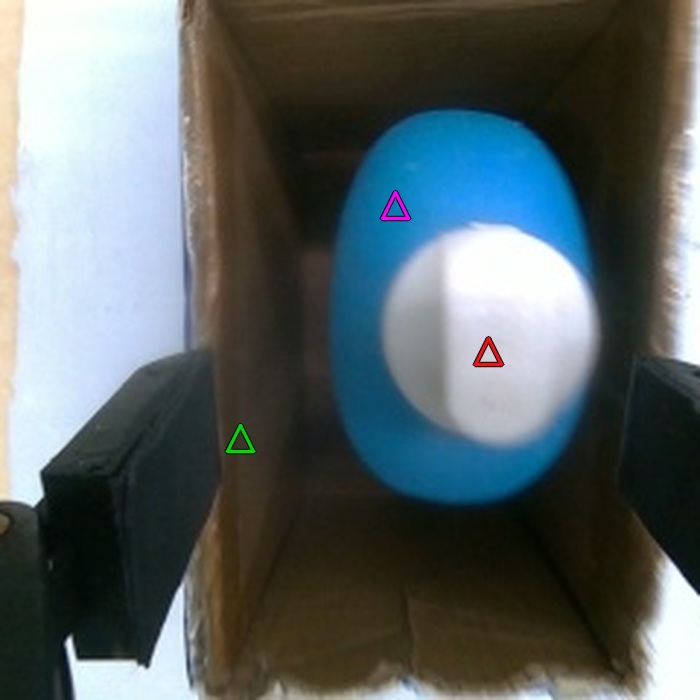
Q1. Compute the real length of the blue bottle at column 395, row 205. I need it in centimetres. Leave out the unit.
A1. 8.2

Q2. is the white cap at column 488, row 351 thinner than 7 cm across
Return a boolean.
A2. true

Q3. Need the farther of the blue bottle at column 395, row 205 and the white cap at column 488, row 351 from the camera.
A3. blue bottle

